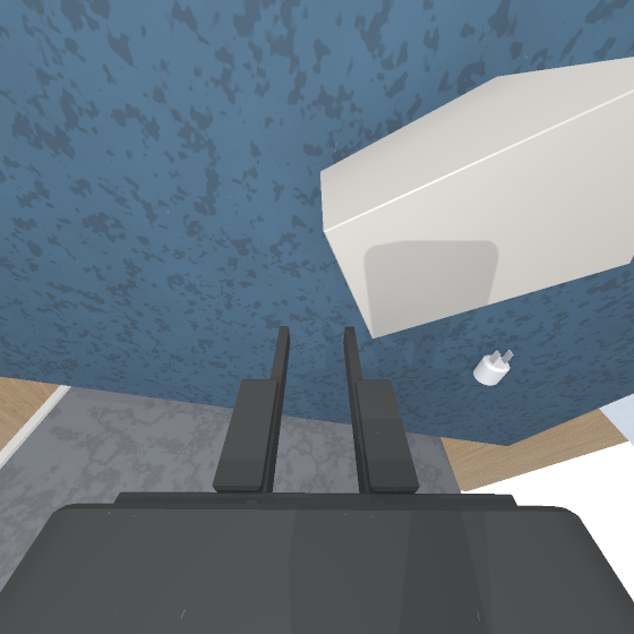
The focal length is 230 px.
<question>Where does the charger at pixel [493, 368] sit, left or right, with respect to the gripper? Return JSON.</question>
<answer>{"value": "right"}</answer>
<question>What advance is still needed to bring the fingertips level with the spot at [97, 277]? [inches] A rough figure will do. Return JSON.</question>
<answer>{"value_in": 3}</answer>
<question>how far sideways is the block at pixel [488, 196] from the tool tip
[inches] A rough figure will do. Return JSON. Use signs: + is right.</question>
<answer>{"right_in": 2}</answer>
<question>Test item: indicate whether the spot at [97, 277] is located left or right of the gripper. Return JSON.</question>
<answer>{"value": "left"}</answer>
<question>What is the fingertip distance to the spot at [600, 5]? [inches] A rough figure will do. Return JSON.</question>
<answer>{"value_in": 8}</answer>
